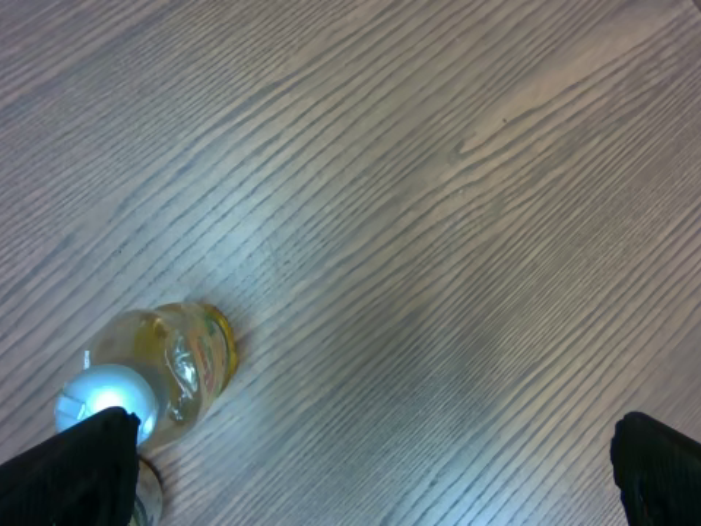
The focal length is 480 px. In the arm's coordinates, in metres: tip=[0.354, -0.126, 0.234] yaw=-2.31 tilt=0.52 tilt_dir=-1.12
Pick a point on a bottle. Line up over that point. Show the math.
Bottle: at (159, 357)
Going straight down, the gripper lands at: (316, 328)
Gap right in the image: about -0.069 m
Gap up in the image: about 0.000 m
Image right, in the arm's axes = (cos(yaw), sin(yaw)) = (cos(-2.31), sin(-2.31)) = (-0.674, -0.739)
Image up, in the arm's axes = (-sin(yaw), cos(yaw)) = (0.739, -0.674)
Move = gap right * image right + gap up * image up = -0.069 * (-0.674, -0.739) + 0.000 * (0.739, -0.674) = (0.047, 0.051) m
New position = tip + move = (0.354, -0.126) + (0.047, 0.051) = (0.401, -0.075) m
Length of the move = sqrt(0.047^2 + 0.051^2) = 0.069 m
Lined up to begin with (within 0.02 m)? 0.069 >= 0.02, so no
